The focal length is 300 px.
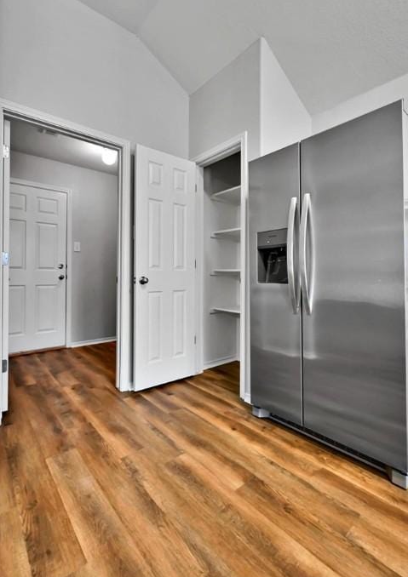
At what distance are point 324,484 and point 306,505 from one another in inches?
7.4

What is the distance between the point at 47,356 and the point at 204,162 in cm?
292

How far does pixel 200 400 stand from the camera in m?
2.39

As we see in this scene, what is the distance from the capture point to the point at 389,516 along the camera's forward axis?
1.24 m

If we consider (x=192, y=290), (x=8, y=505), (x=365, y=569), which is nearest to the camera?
(x=365, y=569)

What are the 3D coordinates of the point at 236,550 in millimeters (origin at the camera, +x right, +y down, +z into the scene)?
(115, 934, 1082)

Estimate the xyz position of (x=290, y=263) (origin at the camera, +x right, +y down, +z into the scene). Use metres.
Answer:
(0.51, -0.15, 1.75)

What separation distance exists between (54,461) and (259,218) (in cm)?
187

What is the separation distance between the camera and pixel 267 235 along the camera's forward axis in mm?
1990

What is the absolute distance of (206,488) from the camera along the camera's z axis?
4.56 ft

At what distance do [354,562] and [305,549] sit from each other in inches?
6.3

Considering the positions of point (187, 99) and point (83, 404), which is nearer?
point (83, 404)

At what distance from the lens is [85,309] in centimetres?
435

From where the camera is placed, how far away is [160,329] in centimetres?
266

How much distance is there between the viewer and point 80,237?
4.31m

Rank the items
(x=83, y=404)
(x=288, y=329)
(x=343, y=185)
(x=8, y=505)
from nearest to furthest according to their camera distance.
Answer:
(x=8, y=505)
(x=343, y=185)
(x=288, y=329)
(x=83, y=404)

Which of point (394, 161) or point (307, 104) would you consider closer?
point (394, 161)

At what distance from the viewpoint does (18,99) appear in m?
2.03

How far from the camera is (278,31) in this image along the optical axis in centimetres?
211

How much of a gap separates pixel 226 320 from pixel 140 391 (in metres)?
1.23

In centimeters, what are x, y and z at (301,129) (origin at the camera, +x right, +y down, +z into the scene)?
(83, -134, 252)

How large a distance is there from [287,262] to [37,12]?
248 centimetres

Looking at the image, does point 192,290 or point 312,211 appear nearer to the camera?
point 312,211
